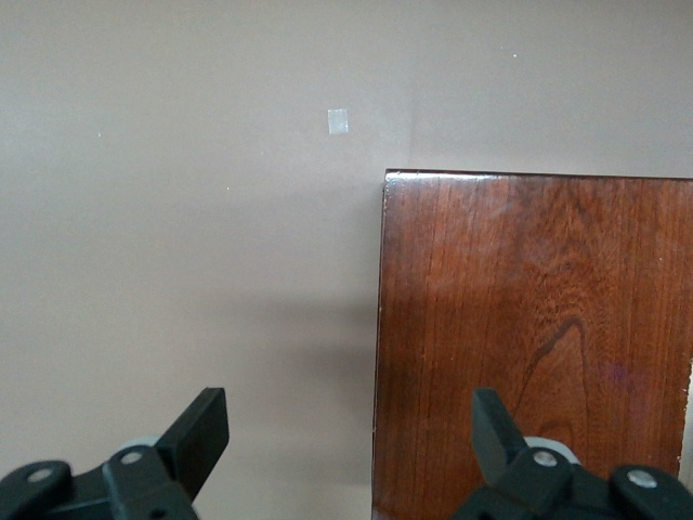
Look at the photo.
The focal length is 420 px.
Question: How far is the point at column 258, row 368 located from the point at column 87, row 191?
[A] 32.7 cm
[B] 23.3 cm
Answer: A

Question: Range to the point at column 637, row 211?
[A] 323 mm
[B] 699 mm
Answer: A

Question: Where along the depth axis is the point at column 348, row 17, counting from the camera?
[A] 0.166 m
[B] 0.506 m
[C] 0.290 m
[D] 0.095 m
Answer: B

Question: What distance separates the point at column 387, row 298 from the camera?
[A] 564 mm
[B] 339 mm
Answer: B

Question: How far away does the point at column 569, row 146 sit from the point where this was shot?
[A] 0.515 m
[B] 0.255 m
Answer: A

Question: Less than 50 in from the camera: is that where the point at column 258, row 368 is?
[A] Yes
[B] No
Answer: A

